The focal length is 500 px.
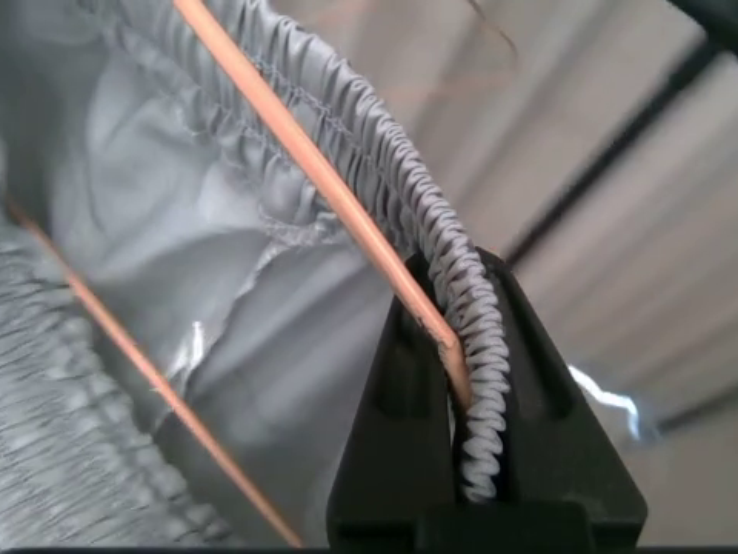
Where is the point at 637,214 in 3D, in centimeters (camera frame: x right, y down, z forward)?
(62.0, -14.5, 109.4)

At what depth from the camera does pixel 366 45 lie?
41.35 inches

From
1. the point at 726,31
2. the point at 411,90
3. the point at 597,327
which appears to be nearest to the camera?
the point at 726,31

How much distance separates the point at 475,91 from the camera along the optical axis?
1.023 m

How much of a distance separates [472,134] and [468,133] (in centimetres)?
1.1

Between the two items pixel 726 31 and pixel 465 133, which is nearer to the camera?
pixel 726 31

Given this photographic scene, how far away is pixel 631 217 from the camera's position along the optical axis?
3.616 feet

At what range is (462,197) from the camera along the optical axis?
1202 mm

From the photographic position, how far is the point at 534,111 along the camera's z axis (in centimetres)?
101.8

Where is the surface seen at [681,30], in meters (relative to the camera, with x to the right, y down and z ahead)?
(0.550, -0.435, 0.819)

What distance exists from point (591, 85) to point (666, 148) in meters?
0.213

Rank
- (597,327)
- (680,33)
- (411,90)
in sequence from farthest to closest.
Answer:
(597,327), (411,90), (680,33)

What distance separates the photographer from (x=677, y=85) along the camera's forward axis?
0.348 m

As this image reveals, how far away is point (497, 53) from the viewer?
0.963 metres

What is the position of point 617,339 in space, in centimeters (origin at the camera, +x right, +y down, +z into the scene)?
(71.4, 17.9, 136.7)

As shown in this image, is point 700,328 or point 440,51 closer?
point 440,51

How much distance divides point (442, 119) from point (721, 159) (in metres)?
0.590

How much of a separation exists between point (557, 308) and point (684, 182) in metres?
0.478

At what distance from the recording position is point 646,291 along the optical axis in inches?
48.24

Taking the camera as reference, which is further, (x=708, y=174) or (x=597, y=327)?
(x=597, y=327)

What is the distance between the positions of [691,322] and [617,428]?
448 millimetres

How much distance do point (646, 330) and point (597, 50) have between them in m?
0.785

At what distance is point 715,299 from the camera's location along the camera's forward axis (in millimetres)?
1177
